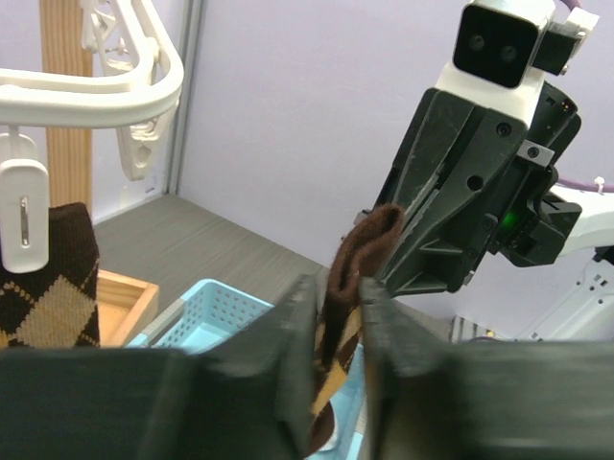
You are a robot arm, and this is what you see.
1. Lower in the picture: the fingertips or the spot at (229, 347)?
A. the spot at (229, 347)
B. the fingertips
A
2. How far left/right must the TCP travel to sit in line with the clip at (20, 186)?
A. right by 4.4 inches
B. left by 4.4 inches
B
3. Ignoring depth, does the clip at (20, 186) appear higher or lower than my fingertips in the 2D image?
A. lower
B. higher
B
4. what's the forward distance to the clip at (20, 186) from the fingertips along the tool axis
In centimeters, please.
2.4 centimeters
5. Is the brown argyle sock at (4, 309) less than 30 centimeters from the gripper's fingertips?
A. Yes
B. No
A
